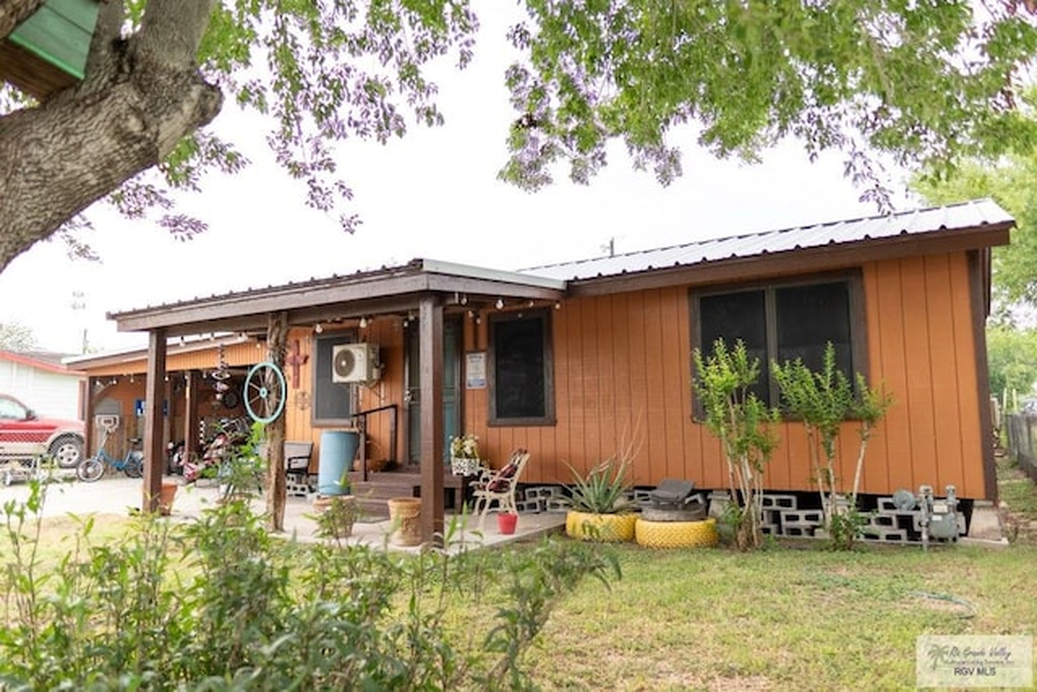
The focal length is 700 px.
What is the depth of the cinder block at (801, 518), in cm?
589.5
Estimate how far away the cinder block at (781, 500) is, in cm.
605.7
